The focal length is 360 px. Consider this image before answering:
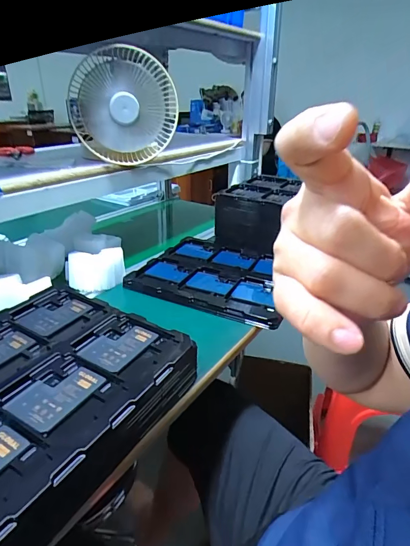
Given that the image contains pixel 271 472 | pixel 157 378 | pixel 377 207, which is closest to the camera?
pixel 377 207

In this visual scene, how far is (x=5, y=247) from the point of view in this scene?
27.85 inches

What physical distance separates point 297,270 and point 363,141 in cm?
257.4

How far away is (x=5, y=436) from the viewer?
0.352m

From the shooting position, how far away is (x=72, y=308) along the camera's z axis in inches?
21.70

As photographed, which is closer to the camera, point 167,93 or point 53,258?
point 167,93

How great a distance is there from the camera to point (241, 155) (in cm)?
105.5

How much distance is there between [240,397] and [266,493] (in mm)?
237

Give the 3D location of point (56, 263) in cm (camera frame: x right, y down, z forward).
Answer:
(-31.6, -2.0, 76.5)

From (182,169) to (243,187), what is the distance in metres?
0.186

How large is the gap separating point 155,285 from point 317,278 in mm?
584

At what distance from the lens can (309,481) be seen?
19.49 inches

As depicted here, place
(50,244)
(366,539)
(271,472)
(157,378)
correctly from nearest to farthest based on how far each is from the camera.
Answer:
1. (366,539)
2. (157,378)
3. (271,472)
4. (50,244)

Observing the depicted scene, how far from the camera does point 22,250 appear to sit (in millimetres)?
725

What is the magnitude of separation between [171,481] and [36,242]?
67.3 cm

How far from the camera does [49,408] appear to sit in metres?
0.382

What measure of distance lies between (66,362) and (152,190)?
3.090 feet

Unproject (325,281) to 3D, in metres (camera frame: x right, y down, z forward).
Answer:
(0.047, 0.003, 0.142)

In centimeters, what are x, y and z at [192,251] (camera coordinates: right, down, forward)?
(-3.1, -5.1, 86.9)

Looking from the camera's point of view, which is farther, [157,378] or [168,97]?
[168,97]

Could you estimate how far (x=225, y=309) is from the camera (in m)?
0.640

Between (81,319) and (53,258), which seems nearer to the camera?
(81,319)

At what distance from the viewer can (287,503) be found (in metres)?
0.471
